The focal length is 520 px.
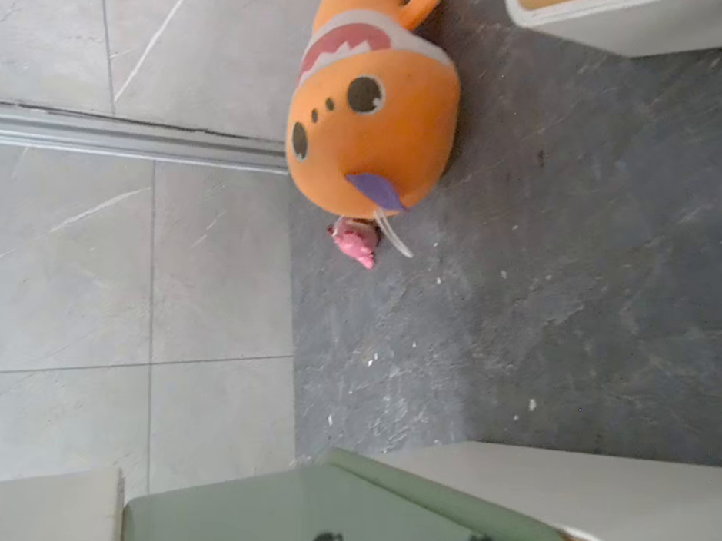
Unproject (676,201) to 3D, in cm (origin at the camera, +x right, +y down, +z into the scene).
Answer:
(12.5, -2.5, 19.3)

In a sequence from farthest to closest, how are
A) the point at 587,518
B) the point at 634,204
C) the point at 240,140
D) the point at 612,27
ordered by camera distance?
the point at 240,140 > the point at 634,204 > the point at 612,27 > the point at 587,518

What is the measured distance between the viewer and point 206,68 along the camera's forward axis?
1.942ft

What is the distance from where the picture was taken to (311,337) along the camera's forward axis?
25.20 inches

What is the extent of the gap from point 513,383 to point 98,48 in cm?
52.2

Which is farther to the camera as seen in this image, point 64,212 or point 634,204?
point 64,212

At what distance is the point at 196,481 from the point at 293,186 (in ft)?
1.278

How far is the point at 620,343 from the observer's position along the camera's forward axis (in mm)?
218

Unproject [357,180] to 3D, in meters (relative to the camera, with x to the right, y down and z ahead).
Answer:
(-0.001, -0.049, 0.300)

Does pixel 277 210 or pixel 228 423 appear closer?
pixel 228 423

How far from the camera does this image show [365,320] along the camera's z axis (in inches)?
18.98

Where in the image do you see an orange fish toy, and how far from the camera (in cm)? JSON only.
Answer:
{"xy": [376, 121], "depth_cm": 29.6}

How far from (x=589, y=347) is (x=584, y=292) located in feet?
0.080

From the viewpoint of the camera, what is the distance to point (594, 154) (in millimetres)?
233

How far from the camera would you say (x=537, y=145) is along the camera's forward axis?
0.883 ft

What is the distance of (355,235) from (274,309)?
0.370 meters

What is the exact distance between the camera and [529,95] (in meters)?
0.275

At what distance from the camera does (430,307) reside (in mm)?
373
